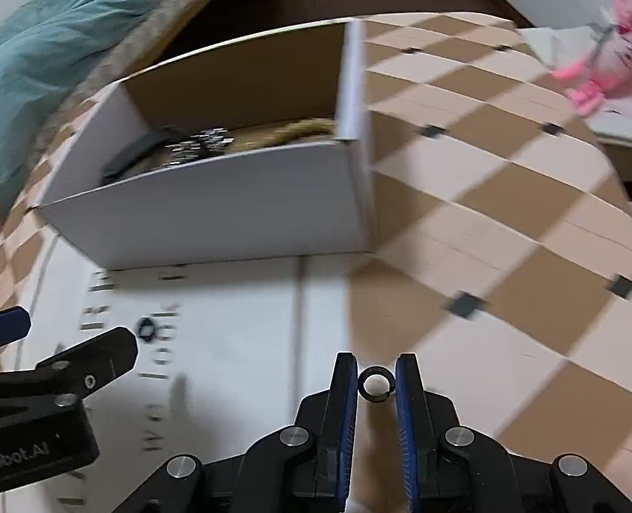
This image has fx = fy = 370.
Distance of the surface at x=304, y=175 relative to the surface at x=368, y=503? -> 130 millimeters
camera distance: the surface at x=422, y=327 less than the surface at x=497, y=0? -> Yes
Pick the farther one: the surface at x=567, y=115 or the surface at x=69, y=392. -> The surface at x=567, y=115
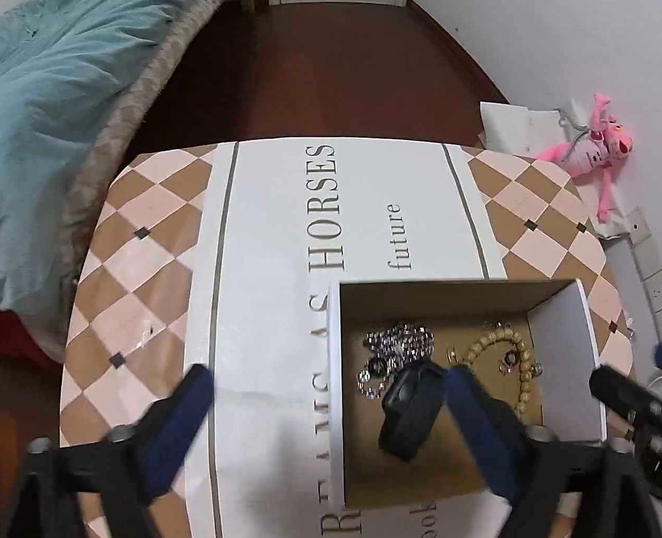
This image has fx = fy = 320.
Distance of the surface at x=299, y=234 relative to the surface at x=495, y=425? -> 221 millimeters
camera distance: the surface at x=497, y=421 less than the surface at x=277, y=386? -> Yes
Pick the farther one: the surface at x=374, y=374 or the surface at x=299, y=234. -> The surface at x=299, y=234
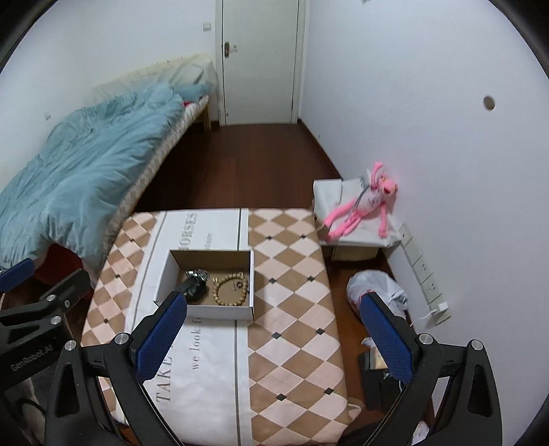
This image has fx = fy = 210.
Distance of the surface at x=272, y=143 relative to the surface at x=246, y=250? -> 1772 millimeters
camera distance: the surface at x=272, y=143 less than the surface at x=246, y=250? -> No
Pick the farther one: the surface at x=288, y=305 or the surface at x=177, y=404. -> The surface at x=288, y=305
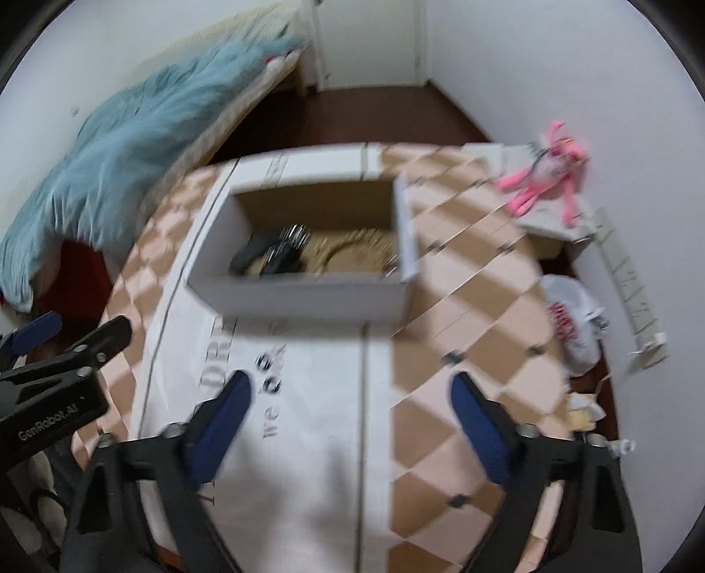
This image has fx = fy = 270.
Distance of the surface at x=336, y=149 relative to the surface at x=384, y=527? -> 488 millimeters
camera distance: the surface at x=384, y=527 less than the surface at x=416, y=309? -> Yes
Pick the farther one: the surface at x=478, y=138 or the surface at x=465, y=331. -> The surface at x=478, y=138
